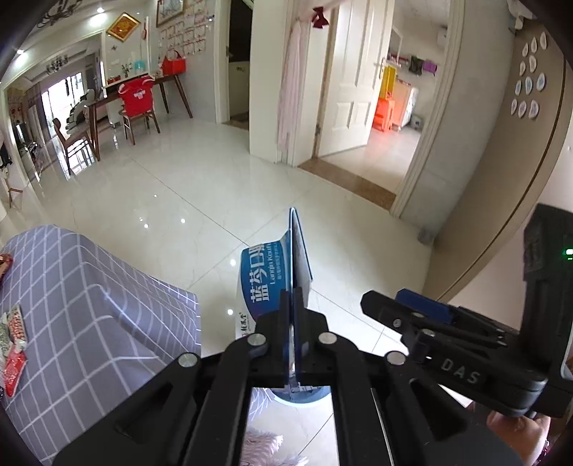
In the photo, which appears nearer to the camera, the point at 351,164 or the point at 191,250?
the point at 191,250

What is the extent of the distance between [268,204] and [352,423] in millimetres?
1300

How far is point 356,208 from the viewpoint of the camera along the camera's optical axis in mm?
1362

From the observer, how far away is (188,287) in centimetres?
89.1

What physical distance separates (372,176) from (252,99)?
113.9 centimetres

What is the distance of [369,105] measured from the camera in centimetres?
173.9

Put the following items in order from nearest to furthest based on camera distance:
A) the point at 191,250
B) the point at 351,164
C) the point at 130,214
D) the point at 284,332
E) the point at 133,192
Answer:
1. the point at 284,332
2. the point at 191,250
3. the point at 130,214
4. the point at 133,192
5. the point at 351,164

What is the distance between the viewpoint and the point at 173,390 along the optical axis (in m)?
0.05

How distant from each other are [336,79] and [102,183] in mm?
2155

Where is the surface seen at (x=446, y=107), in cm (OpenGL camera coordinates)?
(79.5, 65.7, -74.2)

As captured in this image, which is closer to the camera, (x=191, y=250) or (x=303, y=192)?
(x=191, y=250)

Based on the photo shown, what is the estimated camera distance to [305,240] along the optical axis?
113.8 centimetres

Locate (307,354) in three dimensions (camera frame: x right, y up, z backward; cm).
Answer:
(0.8, -4.4, -7.5)

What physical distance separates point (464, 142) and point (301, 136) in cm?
111.0

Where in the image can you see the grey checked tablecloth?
(90, 287)

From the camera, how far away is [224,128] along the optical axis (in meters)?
2.20

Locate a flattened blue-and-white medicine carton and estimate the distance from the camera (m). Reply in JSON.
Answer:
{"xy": [267, 283], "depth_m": 0.151}

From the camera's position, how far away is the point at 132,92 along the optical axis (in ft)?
5.07

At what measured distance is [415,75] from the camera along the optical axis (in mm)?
2523
